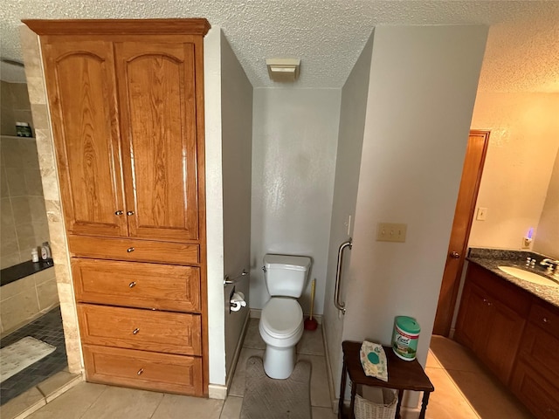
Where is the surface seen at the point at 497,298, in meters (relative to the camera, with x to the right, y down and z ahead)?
(1.69, 0.69, 1.74)

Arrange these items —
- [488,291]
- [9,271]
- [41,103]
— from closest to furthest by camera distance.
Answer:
[41,103]
[488,291]
[9,271]

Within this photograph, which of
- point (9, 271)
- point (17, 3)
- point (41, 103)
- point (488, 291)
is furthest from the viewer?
point (9, 271)

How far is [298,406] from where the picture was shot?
5.04 feet

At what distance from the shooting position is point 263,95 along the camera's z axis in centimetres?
208

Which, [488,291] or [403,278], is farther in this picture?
[488,291]

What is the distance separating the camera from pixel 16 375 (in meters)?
1.64

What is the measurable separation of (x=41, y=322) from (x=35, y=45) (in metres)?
2.44

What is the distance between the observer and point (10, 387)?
1.55m

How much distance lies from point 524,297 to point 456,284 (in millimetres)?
586

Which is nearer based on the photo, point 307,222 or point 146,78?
point 146,78

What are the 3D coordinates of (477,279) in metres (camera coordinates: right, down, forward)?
(1.72, 0.61, 1.94)

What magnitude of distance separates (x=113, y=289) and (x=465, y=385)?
2.70m

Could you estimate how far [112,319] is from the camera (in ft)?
4.99

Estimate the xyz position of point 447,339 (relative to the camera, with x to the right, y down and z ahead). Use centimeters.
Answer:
(166, 128, 221)

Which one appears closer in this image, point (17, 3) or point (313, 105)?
point (17, 3)

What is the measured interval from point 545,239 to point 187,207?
2922 millimetres

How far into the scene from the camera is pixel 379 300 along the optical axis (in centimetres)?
135

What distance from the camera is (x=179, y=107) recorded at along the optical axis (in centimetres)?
126

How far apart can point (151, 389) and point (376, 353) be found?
5.14 feet

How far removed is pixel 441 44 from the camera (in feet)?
3.58

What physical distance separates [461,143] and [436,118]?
19 centimetres

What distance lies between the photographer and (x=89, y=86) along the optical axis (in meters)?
1.27
